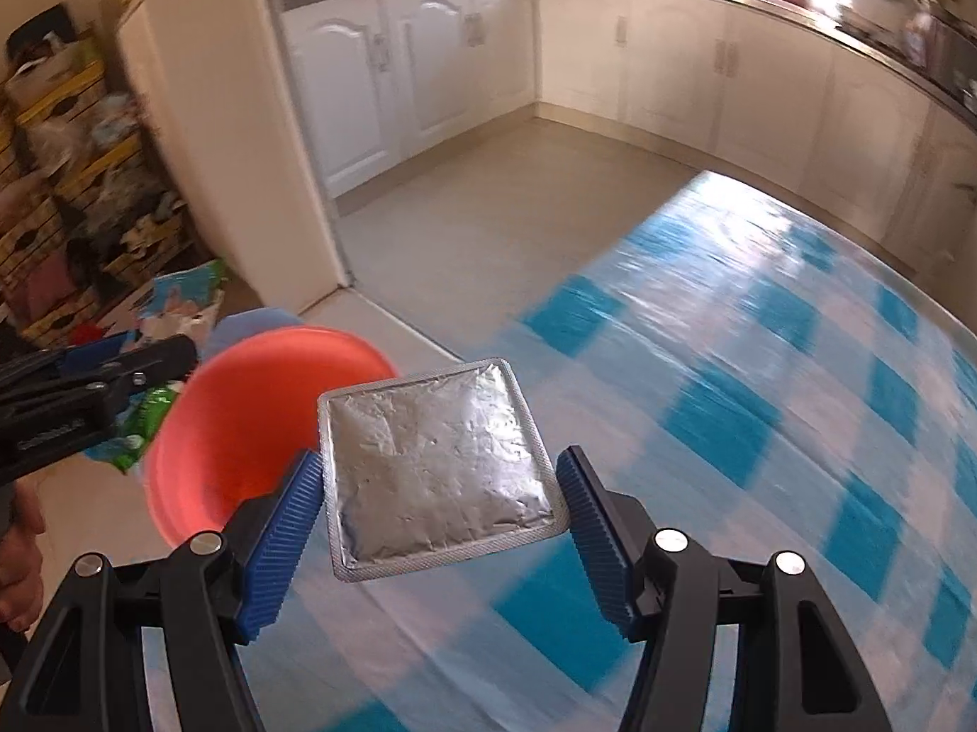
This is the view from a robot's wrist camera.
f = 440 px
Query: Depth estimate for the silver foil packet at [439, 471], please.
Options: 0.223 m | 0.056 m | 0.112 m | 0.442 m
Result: 0.112 m
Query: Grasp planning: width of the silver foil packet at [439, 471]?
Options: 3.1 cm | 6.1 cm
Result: 6.1 cm
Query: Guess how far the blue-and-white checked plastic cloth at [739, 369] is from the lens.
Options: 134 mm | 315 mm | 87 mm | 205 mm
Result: 205 mm
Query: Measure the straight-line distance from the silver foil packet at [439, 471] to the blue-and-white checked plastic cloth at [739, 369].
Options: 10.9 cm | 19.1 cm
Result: 19.1 cm
